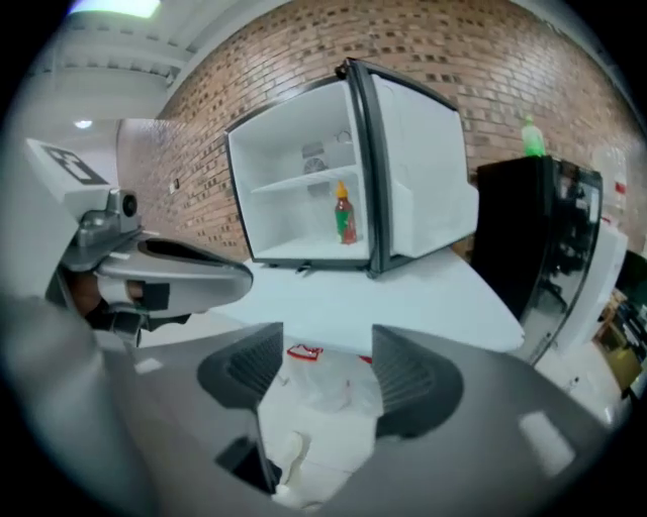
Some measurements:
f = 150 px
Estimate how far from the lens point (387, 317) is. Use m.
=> 0.243
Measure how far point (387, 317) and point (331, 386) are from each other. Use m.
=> 0.433
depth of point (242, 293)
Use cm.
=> 10.7
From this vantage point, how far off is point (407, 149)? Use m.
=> 0.262
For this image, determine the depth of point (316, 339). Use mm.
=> 225
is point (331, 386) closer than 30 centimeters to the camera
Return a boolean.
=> False
